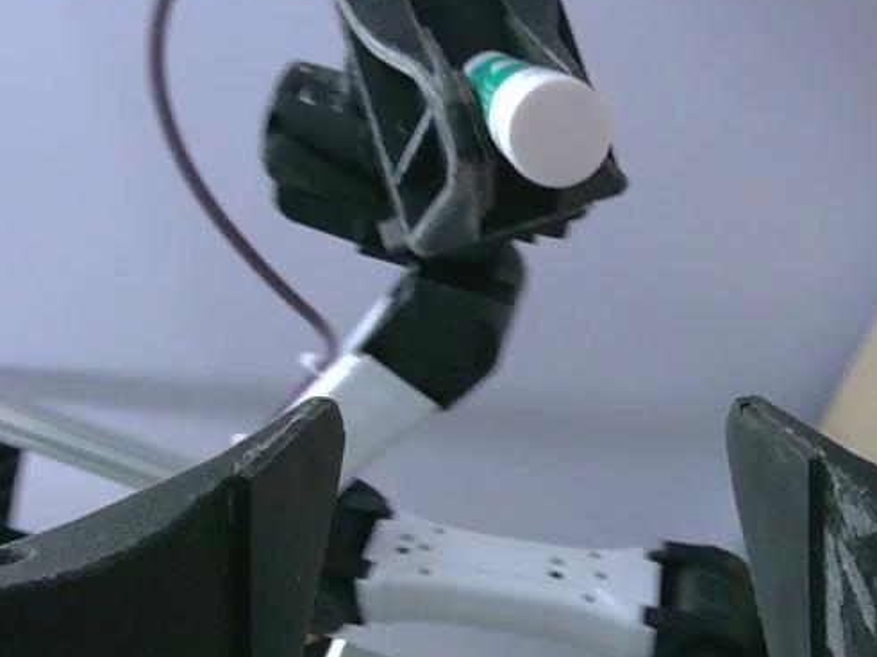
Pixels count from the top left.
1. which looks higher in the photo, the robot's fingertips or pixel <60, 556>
the robot's fingertips
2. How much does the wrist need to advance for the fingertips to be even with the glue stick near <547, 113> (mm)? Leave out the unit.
40
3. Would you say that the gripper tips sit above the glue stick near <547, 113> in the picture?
no
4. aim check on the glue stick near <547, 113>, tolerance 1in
no
